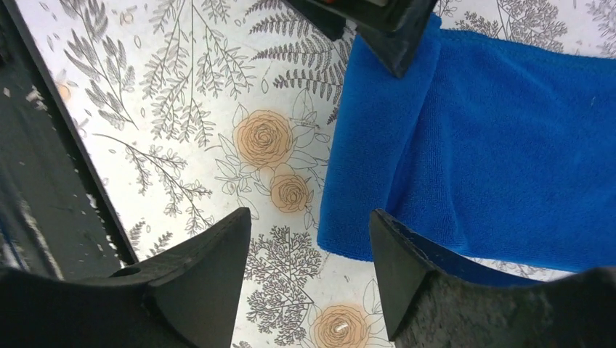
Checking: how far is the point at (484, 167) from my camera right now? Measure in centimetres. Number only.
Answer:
21.3
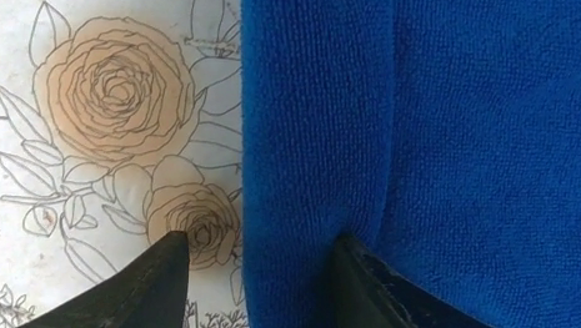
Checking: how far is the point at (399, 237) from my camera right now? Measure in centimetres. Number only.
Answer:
14.8
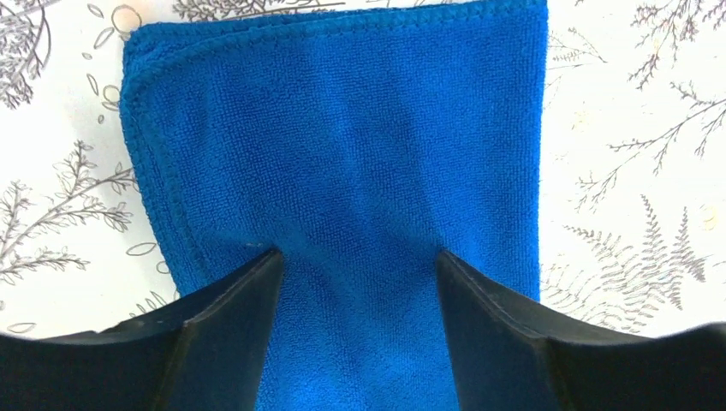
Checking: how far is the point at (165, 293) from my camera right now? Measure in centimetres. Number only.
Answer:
14.9
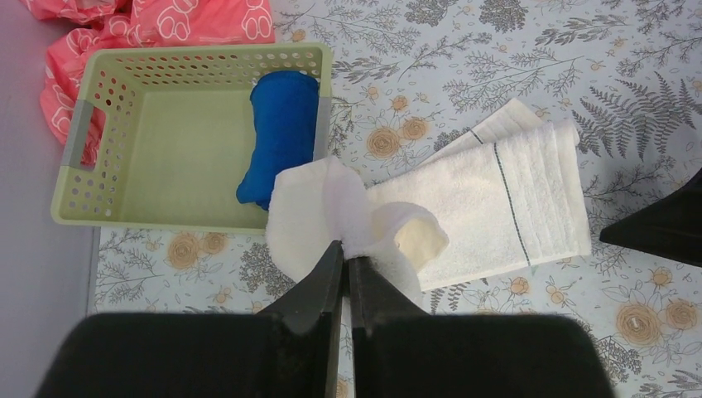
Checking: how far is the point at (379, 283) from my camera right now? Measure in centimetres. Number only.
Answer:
9.8
